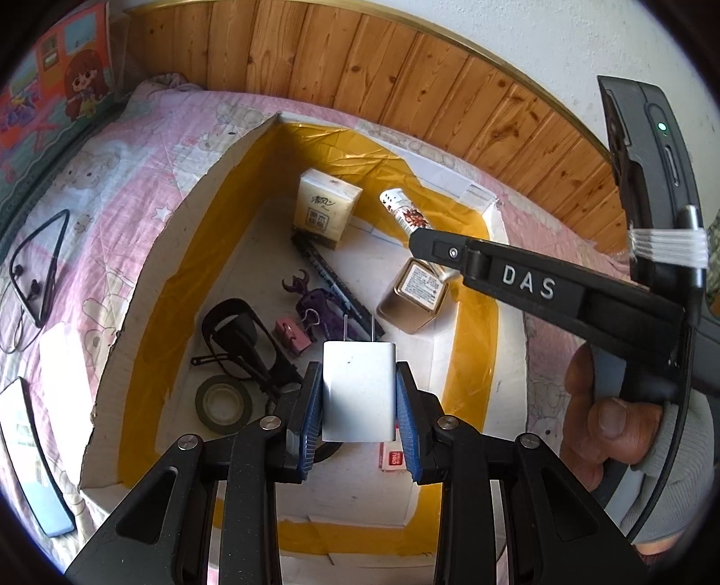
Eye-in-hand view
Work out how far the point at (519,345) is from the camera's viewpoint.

about 160 mm

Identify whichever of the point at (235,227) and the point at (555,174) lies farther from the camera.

the point at (555,174)

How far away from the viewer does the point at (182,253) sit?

about 152 mm

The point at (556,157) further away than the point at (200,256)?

yes

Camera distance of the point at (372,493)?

about 196 mm

